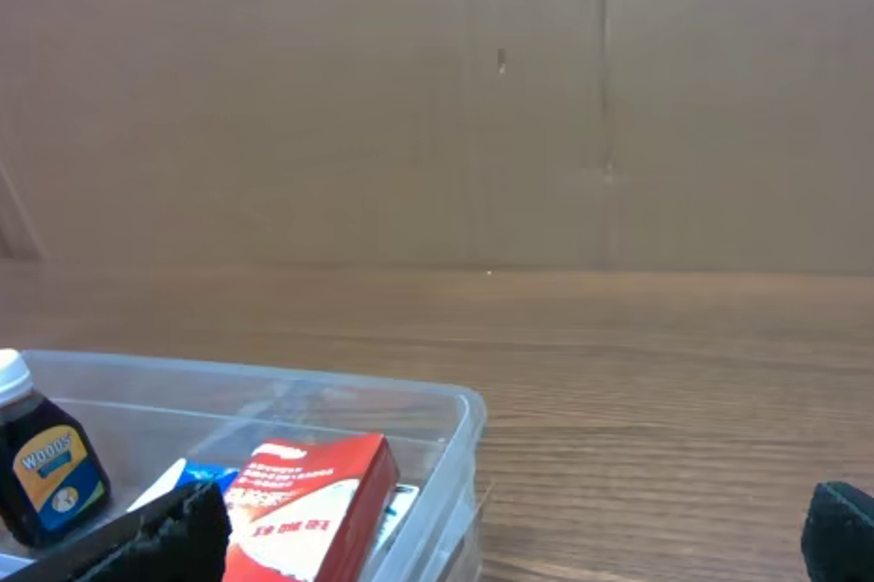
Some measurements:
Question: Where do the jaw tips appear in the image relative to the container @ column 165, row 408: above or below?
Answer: The jaw tips appear below the container @ column 165, row 408 in the image.

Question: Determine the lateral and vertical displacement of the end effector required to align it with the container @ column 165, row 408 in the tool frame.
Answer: Move the gripper 0.205 metres left and 0.141 metres down.

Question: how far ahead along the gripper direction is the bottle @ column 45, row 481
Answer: About 0.196 metres, forward only.

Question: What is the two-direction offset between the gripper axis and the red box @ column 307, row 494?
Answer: The alignment correction needed for the red box @ column 307, row 494 in the gripper frame is 0.089 metres left and 0.121 metres down.

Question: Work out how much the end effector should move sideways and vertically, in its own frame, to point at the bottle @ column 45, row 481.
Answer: The sideways and vertical offset from the gripper's axis to the bottle @ column 45, row 481 is 0.267 metres left and 0.172 metres down.

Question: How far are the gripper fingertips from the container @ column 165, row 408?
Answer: 0.336 metres in a straight line.

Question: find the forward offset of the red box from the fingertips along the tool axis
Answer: 0.134 metres.

